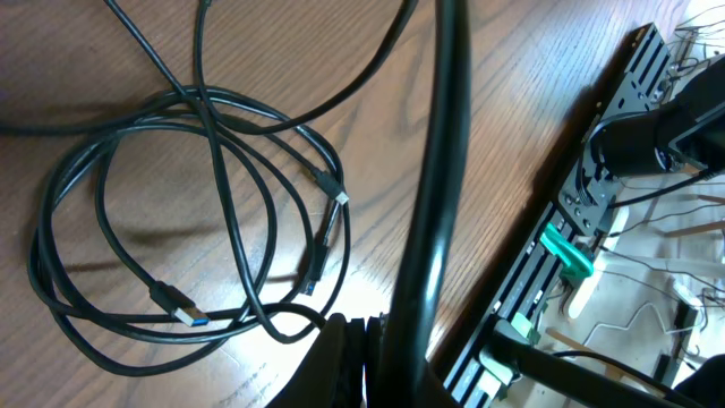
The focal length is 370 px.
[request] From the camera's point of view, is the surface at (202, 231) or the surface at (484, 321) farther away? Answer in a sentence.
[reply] It's the surface at (484, 321).
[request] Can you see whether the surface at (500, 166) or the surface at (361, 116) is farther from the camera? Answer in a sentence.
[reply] The surface at (500, 166) lies farther out.
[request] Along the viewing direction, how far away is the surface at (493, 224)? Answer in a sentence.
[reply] The depth is 36.7 cm.
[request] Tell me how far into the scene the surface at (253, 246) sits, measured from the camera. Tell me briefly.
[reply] Depth: 26.6 cm.
